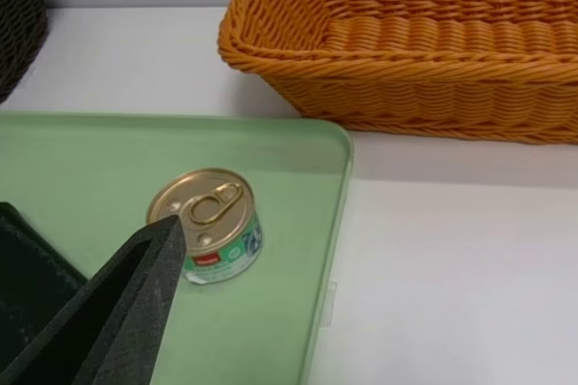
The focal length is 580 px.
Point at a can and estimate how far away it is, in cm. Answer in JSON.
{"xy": [208, 195], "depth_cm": 35.3}
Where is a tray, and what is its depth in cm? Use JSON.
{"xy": [82, 167], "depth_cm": 43.1}
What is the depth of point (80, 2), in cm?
56.3
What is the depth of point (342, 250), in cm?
36.4
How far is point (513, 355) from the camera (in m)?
0.31
